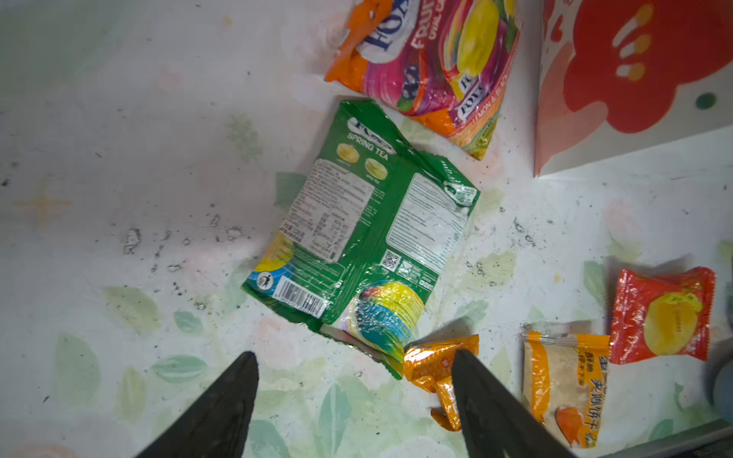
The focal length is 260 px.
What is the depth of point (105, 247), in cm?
18.3
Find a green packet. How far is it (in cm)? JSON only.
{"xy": [349, 268], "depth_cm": 18.2}
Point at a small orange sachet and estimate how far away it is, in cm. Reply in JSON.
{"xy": [428, 358], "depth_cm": 21.4}
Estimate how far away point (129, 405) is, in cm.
18.6
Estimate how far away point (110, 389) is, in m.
0.184
